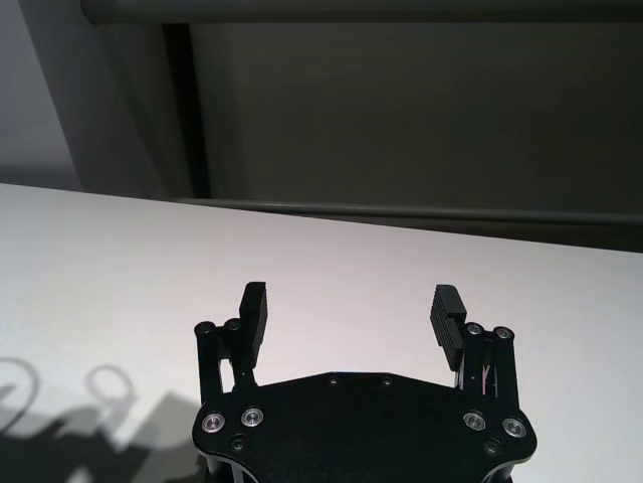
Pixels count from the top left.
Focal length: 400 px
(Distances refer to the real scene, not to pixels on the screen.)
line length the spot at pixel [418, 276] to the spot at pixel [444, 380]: 5 inches.
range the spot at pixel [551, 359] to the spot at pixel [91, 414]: 12 inches.
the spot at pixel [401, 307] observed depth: 13 inches.
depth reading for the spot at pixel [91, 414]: 10 inches.
